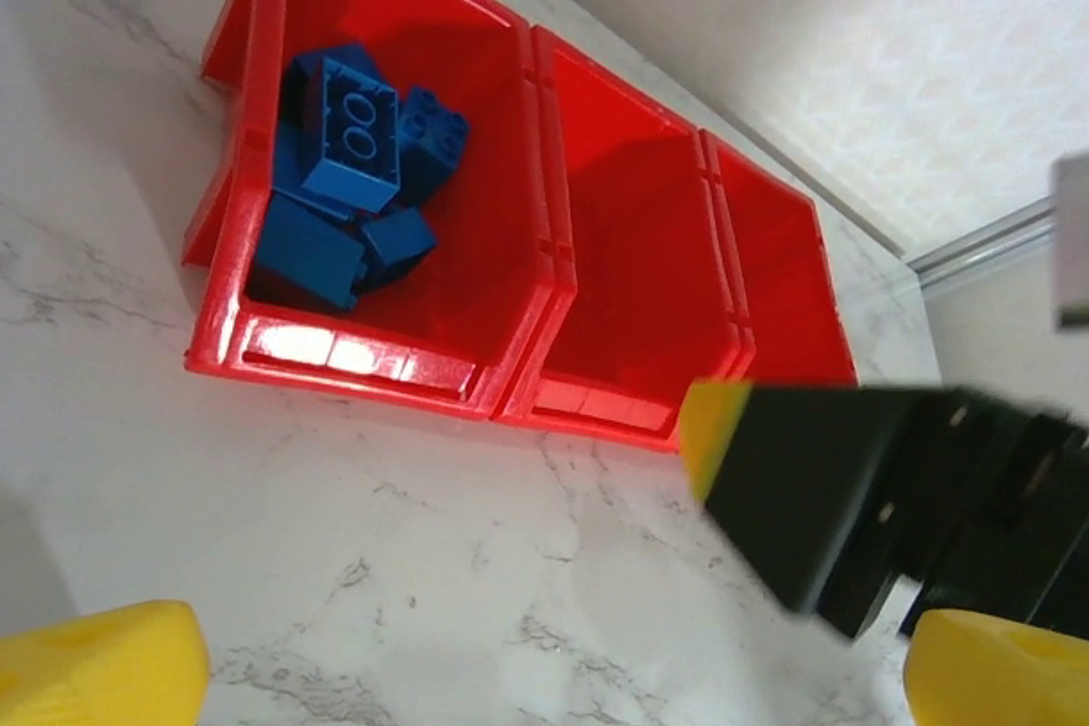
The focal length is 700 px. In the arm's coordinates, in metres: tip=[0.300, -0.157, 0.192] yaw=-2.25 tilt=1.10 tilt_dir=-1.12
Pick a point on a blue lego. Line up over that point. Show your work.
Blue lego: at (433, 133)
Going straight down, the gripper lands at: (189, 690)
Error right in the picture ≈ 0.042 m
Error up in the picture ≈ 0.233 m
Picture right, in the arm's axes = (cos(yaw), sin(yaw)) = (cos(-2.25), sin(-2.25)) = (-0.628, -0.778)
Picture up, in the arm's axes = (-sin(yaw), cos(yaw)) = (0.778, -0.628)
Move = error right × picture right + error up × picture up = 0.042 × (-0.628, -0.778) + 0.233 × (0.778, -0.628) = (0.155, -0.179) m
New position = tip + move = (0.300, -0.157) + (0.155, -0.179) = (0.455, -0.336) m
Length of the move = √(0.155² + (-0.179)²) = 0.237 m
Lined up already (within 0.02 m)? 0.237 ≥ 0.02, so no
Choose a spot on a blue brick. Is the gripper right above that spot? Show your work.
Blue brick: at (303, 247)
Going straight down, the gripper lands at: (189, 690)
Error right in the picture ≈ -0.001 m
Error up in the picture ≈ 0.153 m
Picture right, in the arm's axes = (cos(yaw), sin(yaw)) = (cos(-2.25), sin(-2.25)) = (-0.628, -0.778)
Picture up, in the arm's axes = (-sin(yaw), cos(yaw)) = (0.778, -0.628)
Move = error right × picture right + error up × picture up = -0.001 × (-0.628, -0.778) + 0.153 × (0.778, -0.628) = (0.120, -0.095) m
New position = tip + move = (0.300, -0.157) + (0.120, -0.095) = (0.420, -0.252) m
Length of the move = √(0.120² + (-0.095)²) = 0.153 m
Lined up (within 0.02 m)? 0.153 ≥ 0.02, so no
